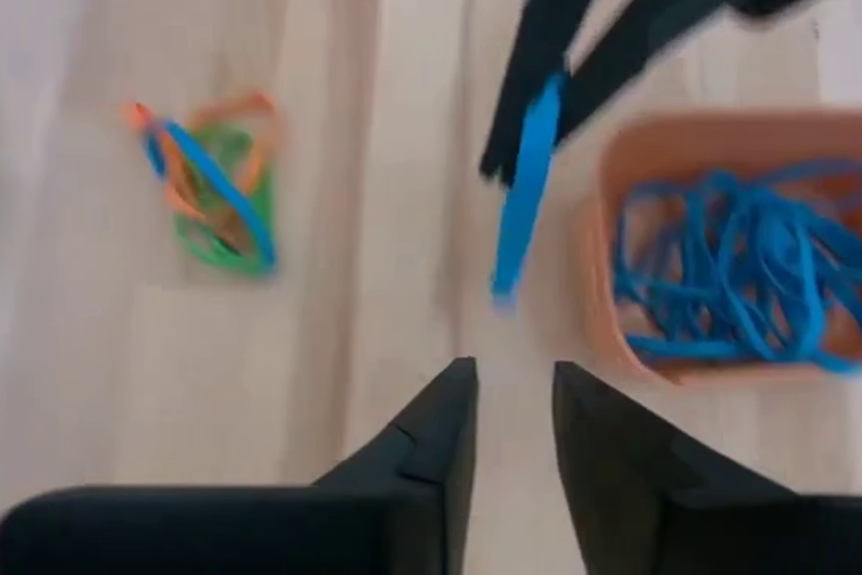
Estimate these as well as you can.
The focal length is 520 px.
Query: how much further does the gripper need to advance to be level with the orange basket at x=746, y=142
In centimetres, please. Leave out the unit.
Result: 13.0
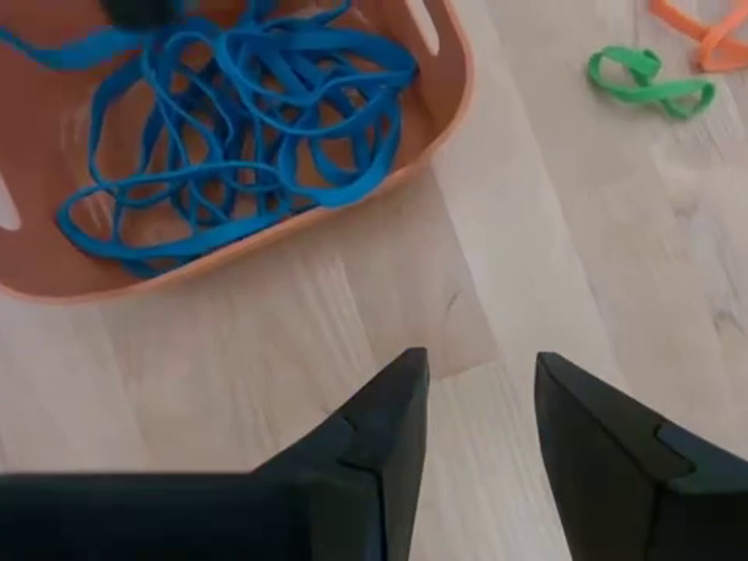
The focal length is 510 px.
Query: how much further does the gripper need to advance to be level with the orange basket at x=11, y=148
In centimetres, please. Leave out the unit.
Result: 7.7
